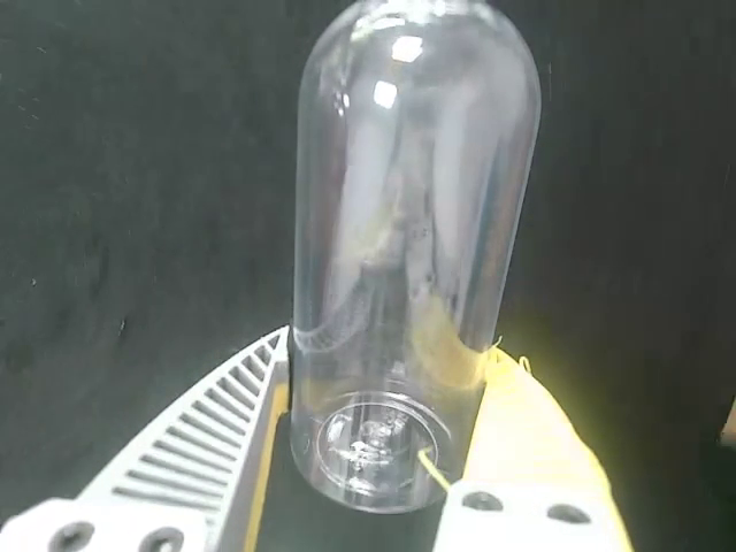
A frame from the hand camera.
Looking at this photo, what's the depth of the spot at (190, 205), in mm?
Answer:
About 245 mm.
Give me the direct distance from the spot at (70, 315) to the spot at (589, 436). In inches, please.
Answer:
About 8.8 in.
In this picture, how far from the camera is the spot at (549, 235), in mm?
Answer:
About 229 mm.
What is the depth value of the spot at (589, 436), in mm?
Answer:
About 204 mm.
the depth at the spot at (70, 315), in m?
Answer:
About 0.233 m.
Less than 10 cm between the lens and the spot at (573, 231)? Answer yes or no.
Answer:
No.
